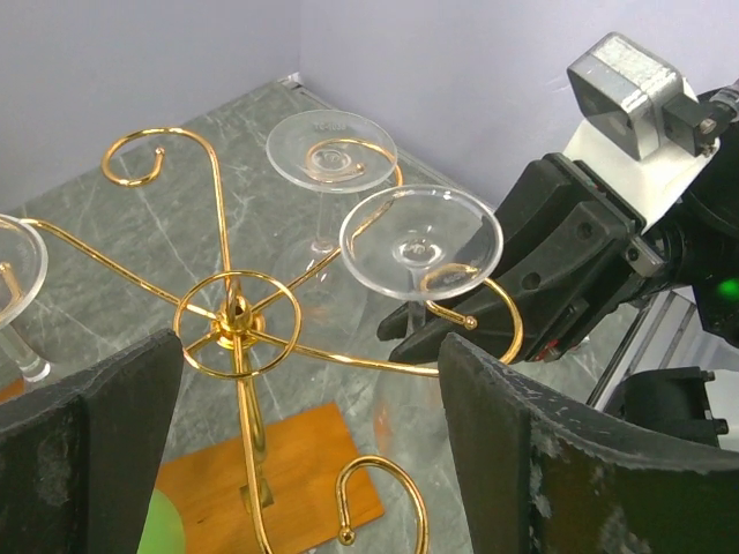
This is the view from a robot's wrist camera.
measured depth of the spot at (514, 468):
9.1 centimeters.
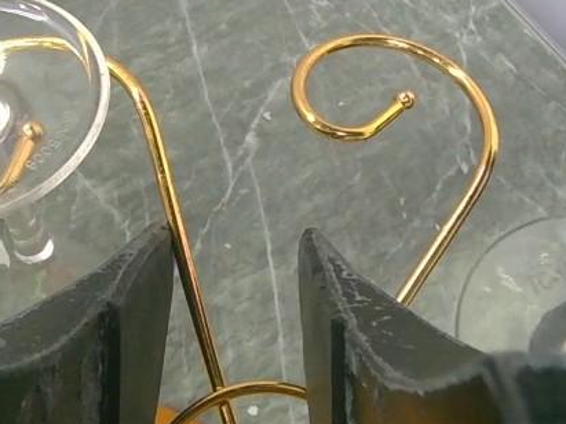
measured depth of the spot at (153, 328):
11.8 centimeters.
